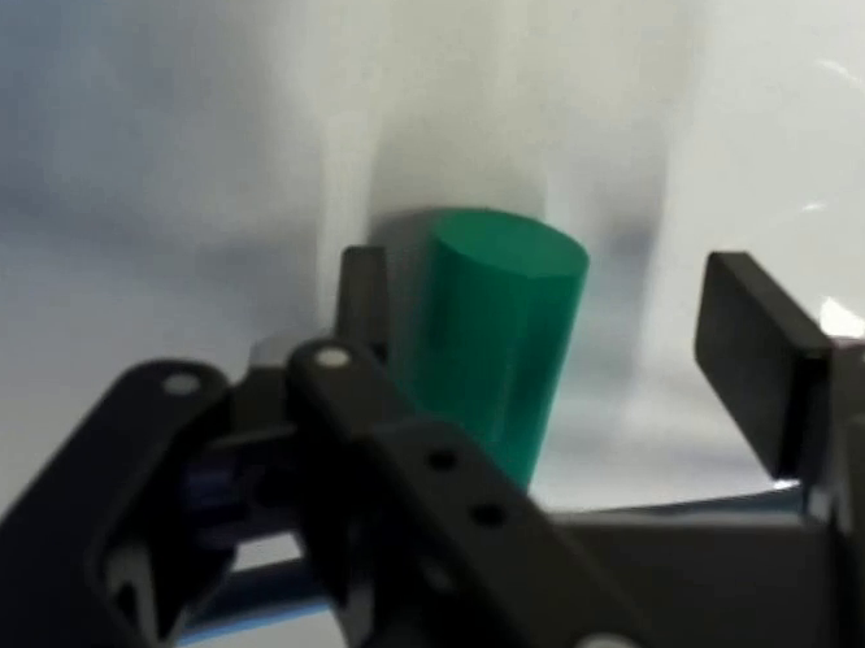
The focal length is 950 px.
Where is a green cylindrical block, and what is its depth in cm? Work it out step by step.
Pixel: (501, 262)
Edges: (417, 323), (563, 361)
Span in the image = sqrt((563 - 417)**2 + (361 - 323)**2) = 151 px
Actual span ~ 2.7 cm
Depth = focal length * actual span / span in the image = 950 * 2.7 / 151 = 17.0 cm
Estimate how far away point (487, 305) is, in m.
0.163
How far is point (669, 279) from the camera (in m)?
0.190
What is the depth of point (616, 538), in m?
0.093
